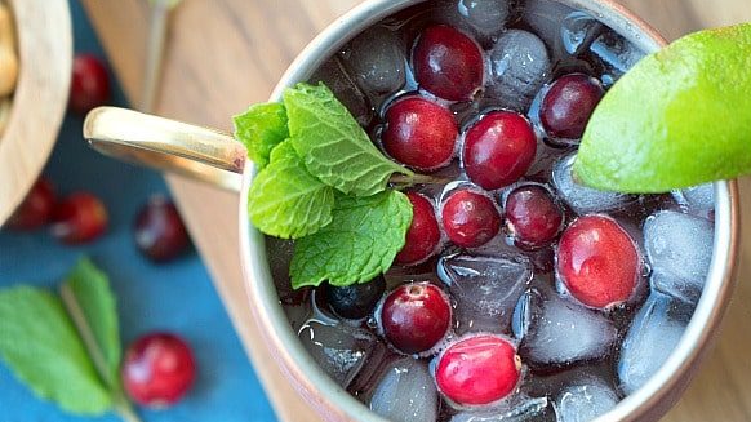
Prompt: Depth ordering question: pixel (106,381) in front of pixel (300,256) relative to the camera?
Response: No.

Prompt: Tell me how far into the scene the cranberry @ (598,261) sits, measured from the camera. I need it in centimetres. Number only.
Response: 36.4

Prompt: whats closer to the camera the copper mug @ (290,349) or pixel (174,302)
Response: copper mug @ (290,349)

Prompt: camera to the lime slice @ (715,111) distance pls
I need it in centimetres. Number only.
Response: 34.3

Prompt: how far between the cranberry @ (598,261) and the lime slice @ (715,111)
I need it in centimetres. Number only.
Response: 4.1

